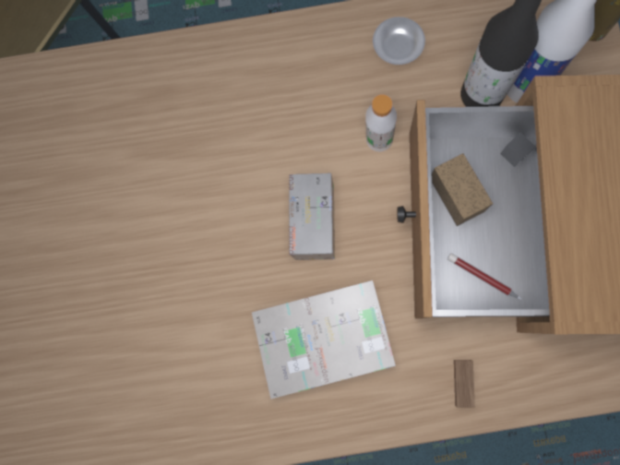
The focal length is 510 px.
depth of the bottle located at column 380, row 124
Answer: 77.1 cm.
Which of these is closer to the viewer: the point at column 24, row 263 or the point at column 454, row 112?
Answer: The point at column 454, row 112.
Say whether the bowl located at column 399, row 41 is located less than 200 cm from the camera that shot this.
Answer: Yes.
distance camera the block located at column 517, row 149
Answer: 79.0 cm.
